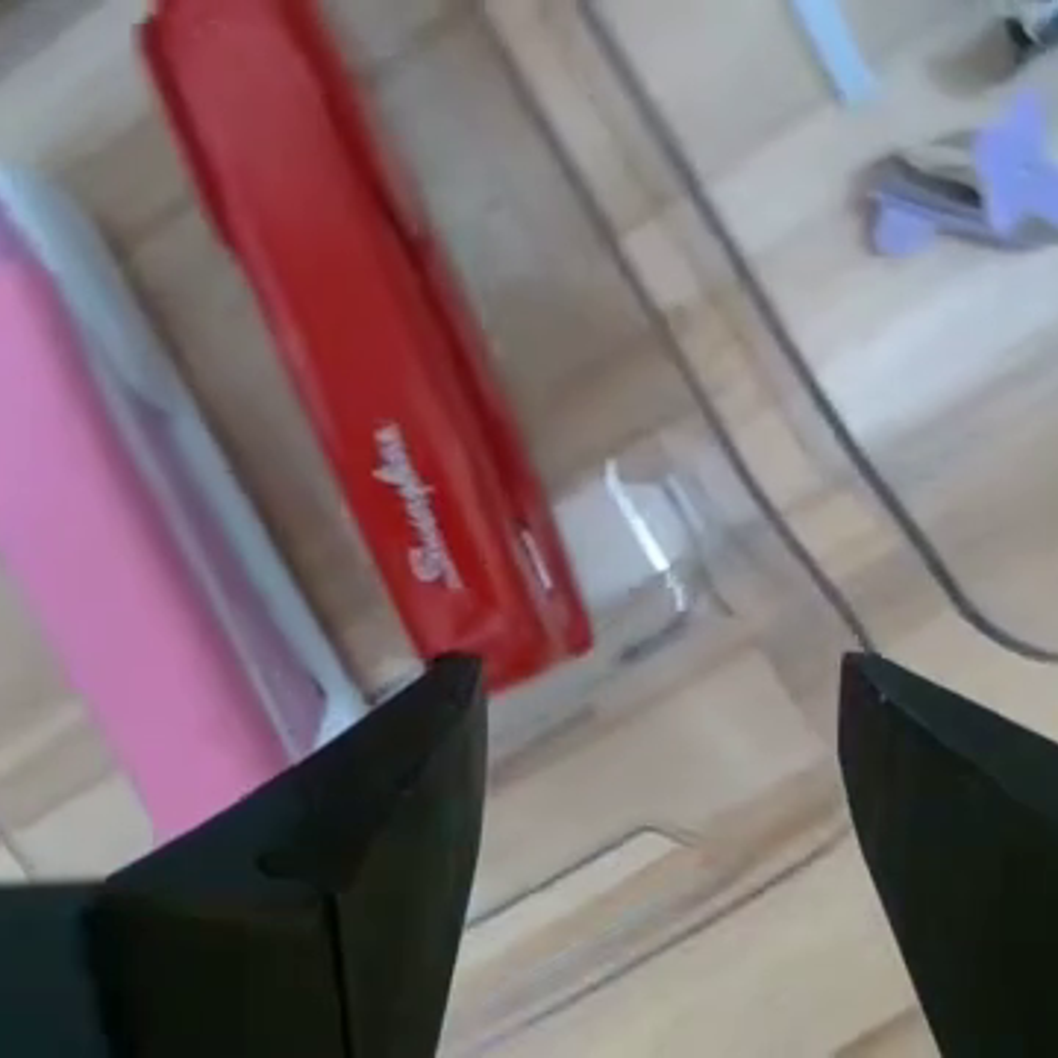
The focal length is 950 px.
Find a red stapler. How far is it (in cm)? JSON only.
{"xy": [371, 442], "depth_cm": 20.0}
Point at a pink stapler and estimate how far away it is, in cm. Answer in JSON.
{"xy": [77, 530], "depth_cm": 19.2}
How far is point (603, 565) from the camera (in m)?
0.269
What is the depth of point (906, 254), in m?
0.254
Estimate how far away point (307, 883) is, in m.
0.059
